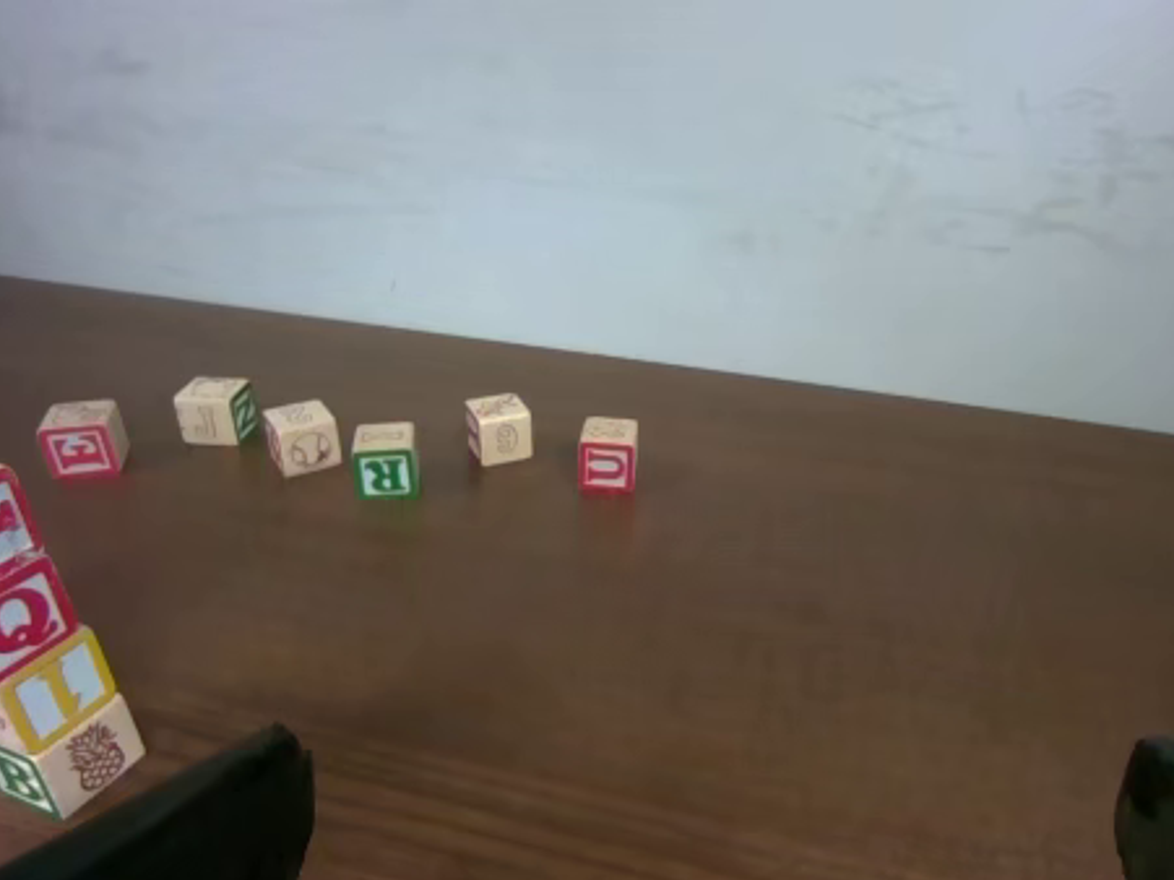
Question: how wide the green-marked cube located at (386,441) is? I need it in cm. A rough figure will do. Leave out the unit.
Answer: 3

